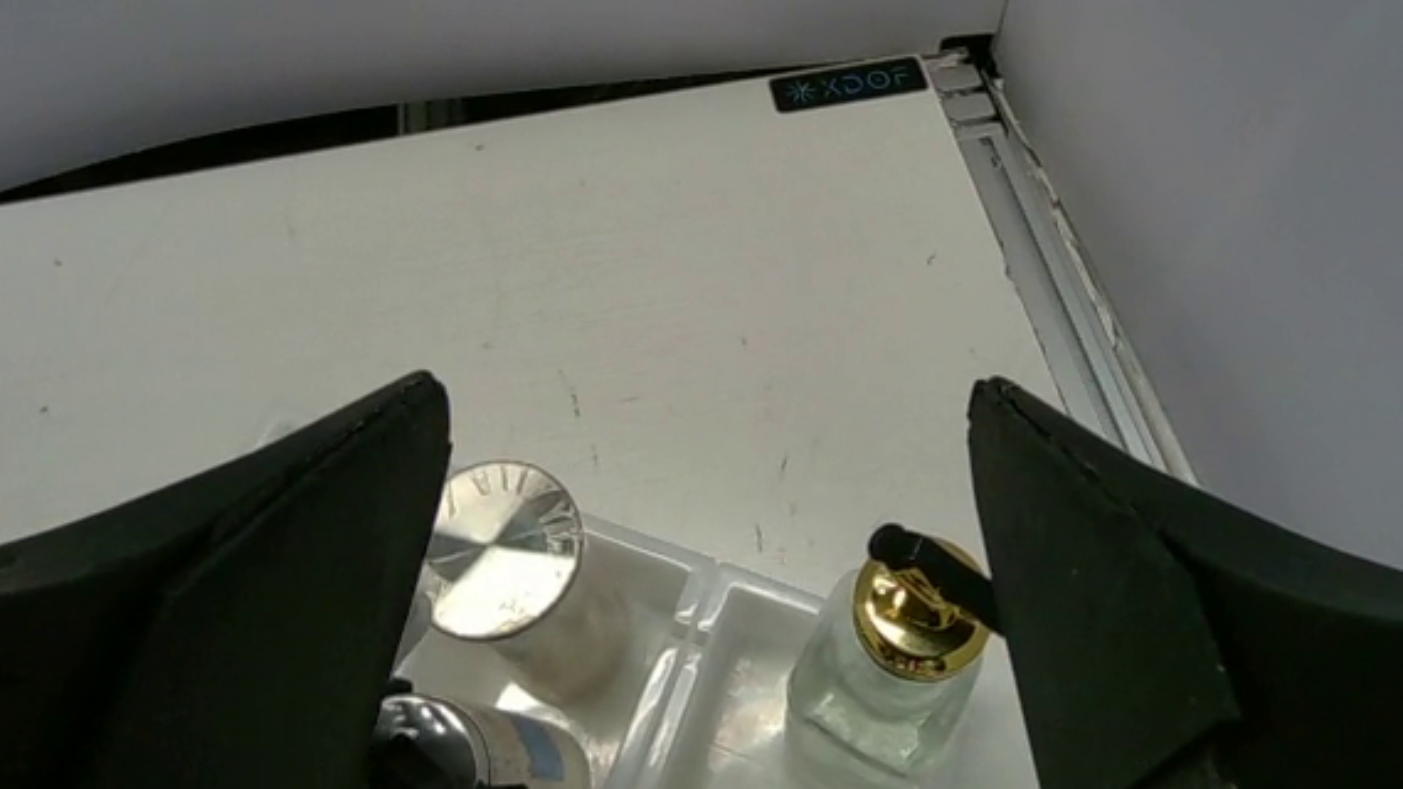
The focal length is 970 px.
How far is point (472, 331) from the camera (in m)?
0.592
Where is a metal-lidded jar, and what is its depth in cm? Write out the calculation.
Location: (509, 578)
Edges: (435, 627), (588, 548)
Apparent size = √((588 - 435)² + (627 - 548)²) = 172 px
Real size ≈ 6.1 cm
Distance from the camera = focal length × real size / apparent size = 970 × 6.1 / 172 = 34.4 cm
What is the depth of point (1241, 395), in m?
0.512
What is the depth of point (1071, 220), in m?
0.659
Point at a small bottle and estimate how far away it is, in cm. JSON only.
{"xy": [886, 669], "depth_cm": 24.9}
